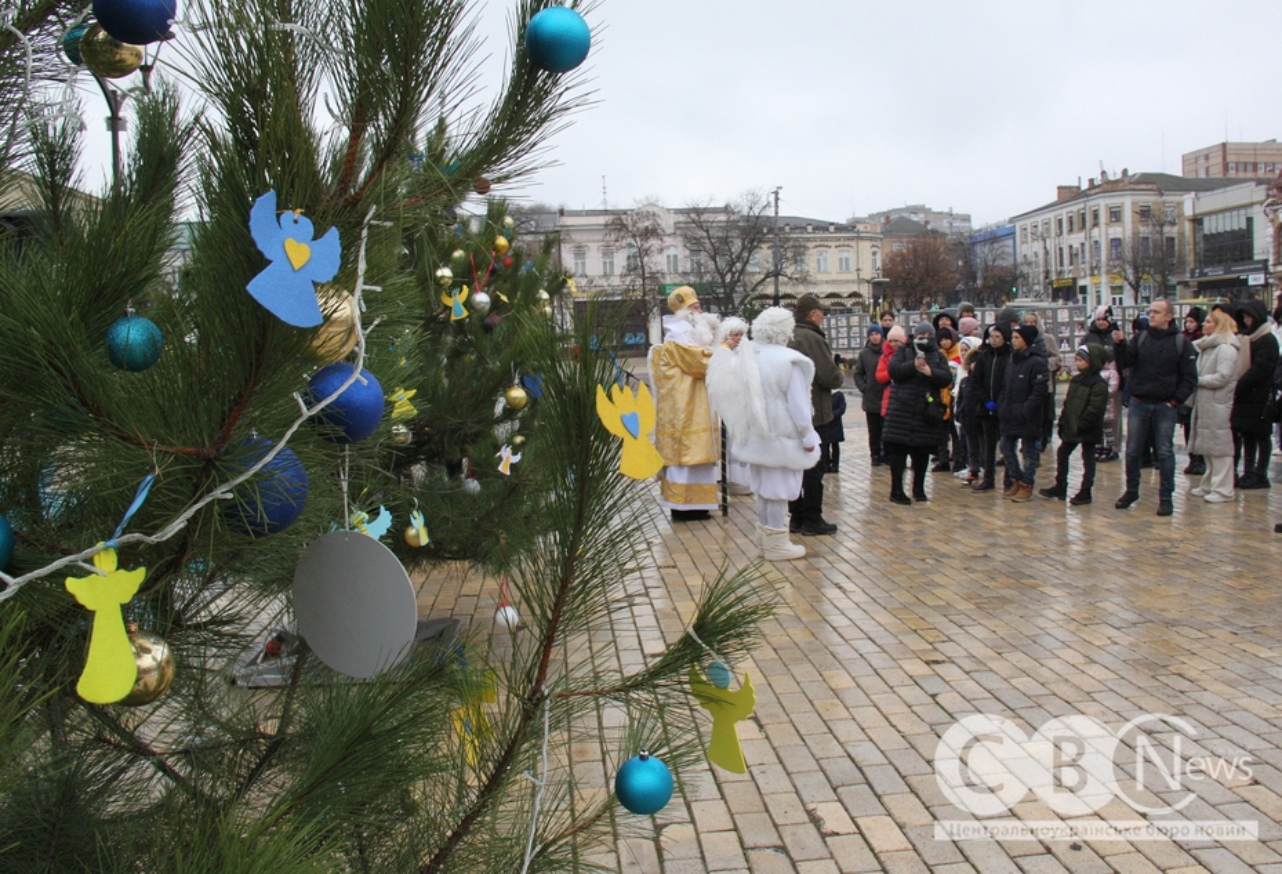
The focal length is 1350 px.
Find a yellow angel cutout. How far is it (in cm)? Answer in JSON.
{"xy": [106, 630], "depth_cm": 107.6}
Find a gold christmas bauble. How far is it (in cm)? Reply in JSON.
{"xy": [149, 668], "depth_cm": 115.3}
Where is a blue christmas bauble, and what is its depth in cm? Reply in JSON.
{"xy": [267, 492], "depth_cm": 114.8}
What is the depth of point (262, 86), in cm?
106.2
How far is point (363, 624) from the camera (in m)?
1.260
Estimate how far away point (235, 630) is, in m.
1.357
